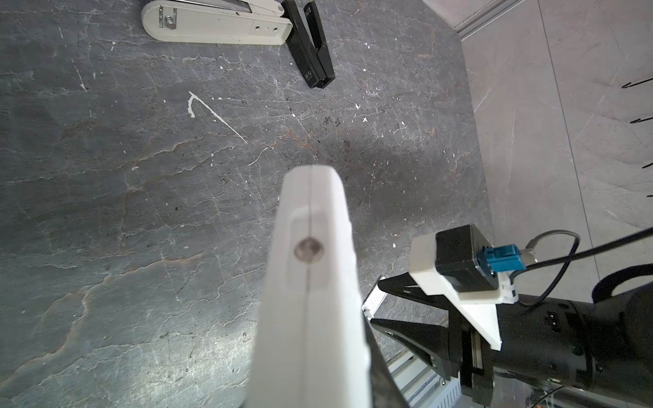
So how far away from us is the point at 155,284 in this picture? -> 194 mm
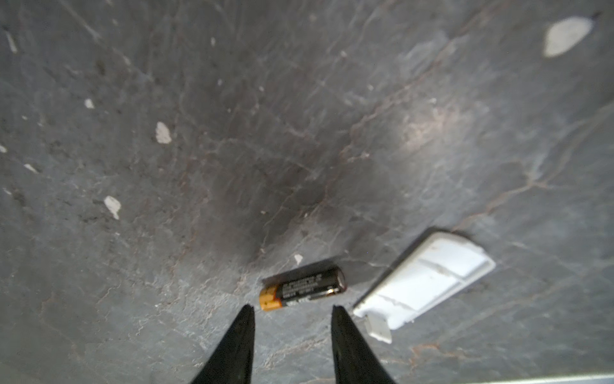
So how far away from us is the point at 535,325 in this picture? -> 95 mm
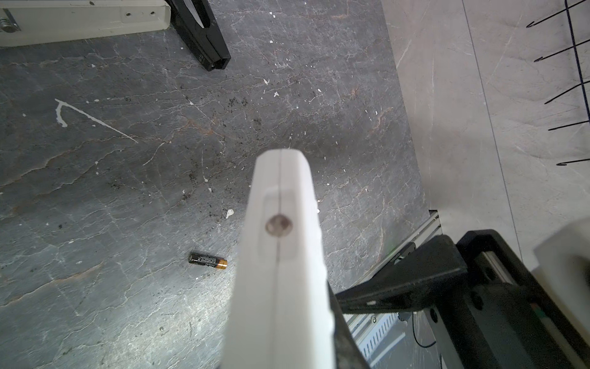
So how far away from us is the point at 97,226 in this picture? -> 200 mm
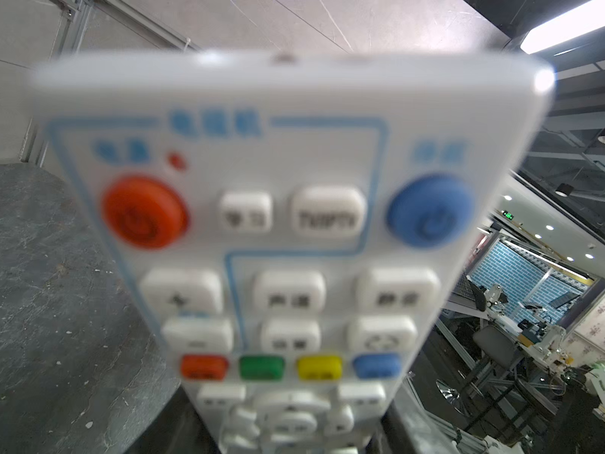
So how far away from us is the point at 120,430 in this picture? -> 341 mm
